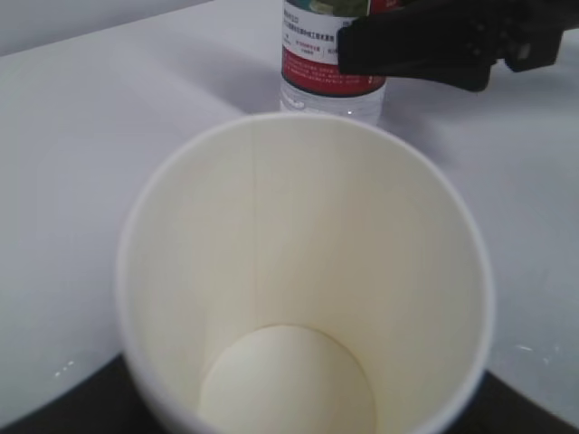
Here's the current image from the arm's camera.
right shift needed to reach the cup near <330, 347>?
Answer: yes
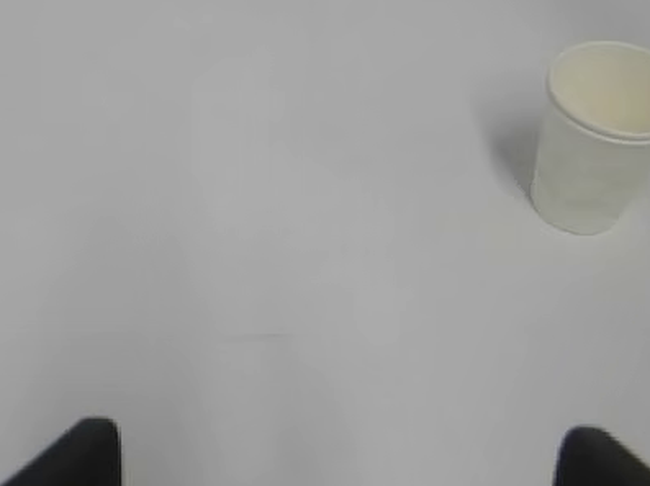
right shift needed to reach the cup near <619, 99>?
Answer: yes
